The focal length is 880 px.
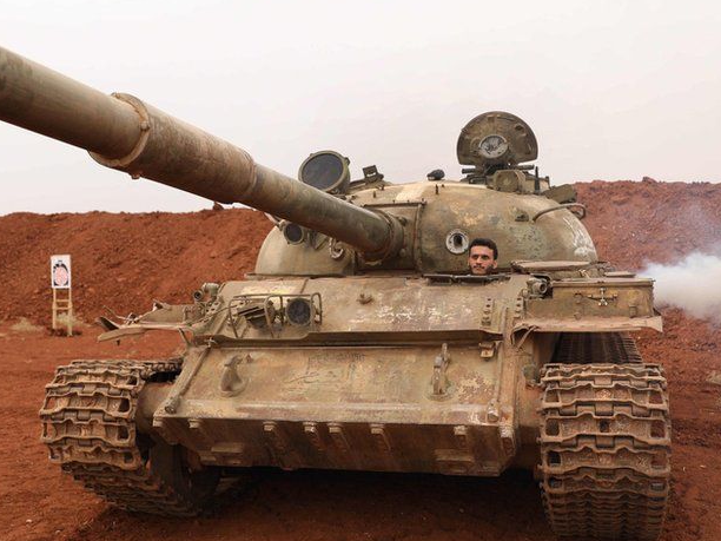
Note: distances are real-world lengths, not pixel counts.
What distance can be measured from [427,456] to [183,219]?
1036 inches

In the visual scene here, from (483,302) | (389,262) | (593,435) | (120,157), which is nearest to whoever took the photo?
(120,157)

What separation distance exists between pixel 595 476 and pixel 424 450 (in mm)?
1136

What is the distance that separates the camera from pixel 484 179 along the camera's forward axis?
9228mm

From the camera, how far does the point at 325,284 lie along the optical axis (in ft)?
23.3

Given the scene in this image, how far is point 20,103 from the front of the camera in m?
3.22

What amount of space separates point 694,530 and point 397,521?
2178 mm

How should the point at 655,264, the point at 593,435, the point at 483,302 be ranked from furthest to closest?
1. the point at 655,264
2. the point at 483,302
3. the point at 593,435

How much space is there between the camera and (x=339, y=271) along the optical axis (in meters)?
7.74

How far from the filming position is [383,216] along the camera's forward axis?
7.08 m

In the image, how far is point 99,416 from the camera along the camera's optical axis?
19.7ft

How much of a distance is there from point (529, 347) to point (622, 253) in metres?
19.5

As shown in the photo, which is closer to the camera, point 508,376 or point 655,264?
point 508,376

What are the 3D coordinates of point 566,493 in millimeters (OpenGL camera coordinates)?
(1214, -1320, -5331)

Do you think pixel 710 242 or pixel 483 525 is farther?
pixel 710 242

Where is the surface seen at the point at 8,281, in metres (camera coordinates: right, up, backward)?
(-12.67, -0.39, -30.83)

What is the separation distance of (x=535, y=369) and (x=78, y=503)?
411cm

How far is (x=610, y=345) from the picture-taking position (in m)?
8.32

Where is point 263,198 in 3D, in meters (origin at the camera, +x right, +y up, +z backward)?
(-0.54, 0.40, -4.87)

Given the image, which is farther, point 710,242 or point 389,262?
point 710,242

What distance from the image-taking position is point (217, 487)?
7.54 metres

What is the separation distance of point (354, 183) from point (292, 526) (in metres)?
3.67

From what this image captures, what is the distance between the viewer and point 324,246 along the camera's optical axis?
7931 millimetres
